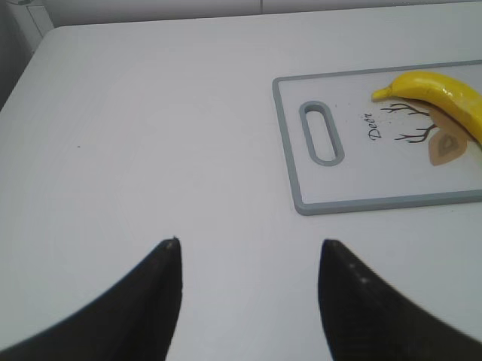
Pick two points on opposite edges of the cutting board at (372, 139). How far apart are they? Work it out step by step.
Real size ≈ 20.2 cm
Endpoints: (283, 146), (455, 133)
Size in pixels = √((455 − 283)² + (146 − 133)²) = 172 px
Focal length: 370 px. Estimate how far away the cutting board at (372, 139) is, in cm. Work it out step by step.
Depth = focal length × real size ÷ size in pixels = 370 × 20.2 ÷ 172 = 43.5 cm
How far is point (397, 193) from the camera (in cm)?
39.0
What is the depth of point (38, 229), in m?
0.39
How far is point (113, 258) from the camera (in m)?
0.36
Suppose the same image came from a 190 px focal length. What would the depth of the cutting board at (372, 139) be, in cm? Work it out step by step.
Depth = focal length × real size ÷ size in pixels = 190 × 20.2 ÷ 172 = 22.3 cm
